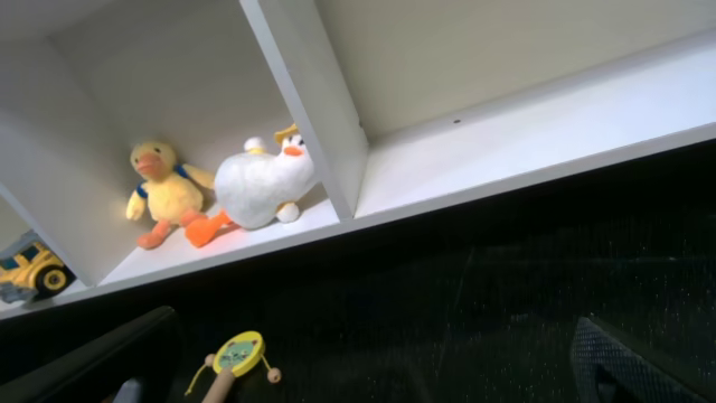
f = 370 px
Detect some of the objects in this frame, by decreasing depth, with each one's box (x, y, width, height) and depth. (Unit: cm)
yellow plush duck: [126, 142, 88, 108]; 44.6 cm
yellow toy truck: [0, 231, 74, 72]; 41.2 cm
white plush duck: [186, 124, 131, 123]; 34.4 cm
yellow rattle drum: [185, 331, 97, 72]; 34.1 cm

